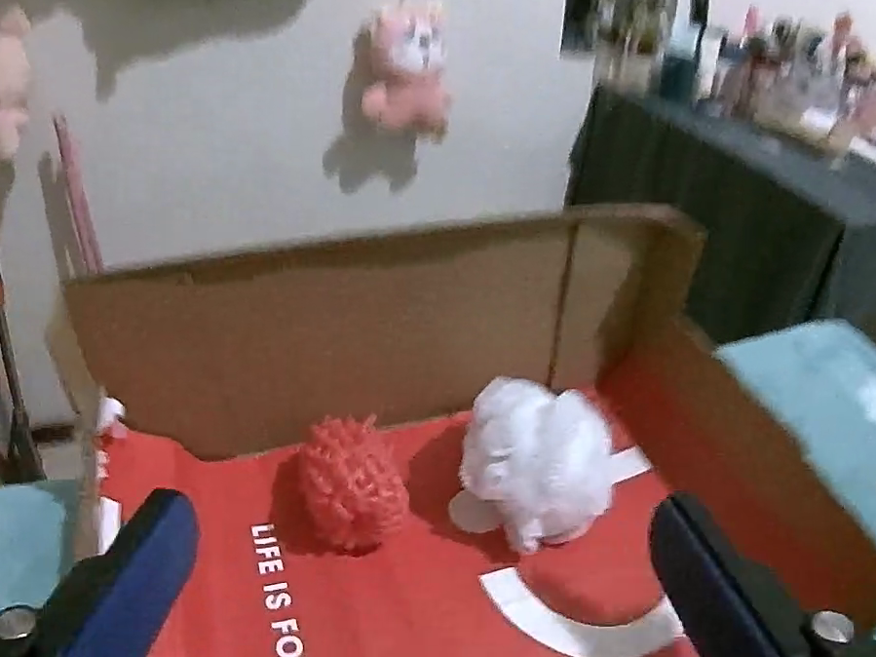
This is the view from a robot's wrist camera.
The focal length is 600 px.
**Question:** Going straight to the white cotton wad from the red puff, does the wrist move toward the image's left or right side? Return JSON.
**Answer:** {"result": "right"}

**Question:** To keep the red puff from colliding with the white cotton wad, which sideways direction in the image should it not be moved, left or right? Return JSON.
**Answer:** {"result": "right"}

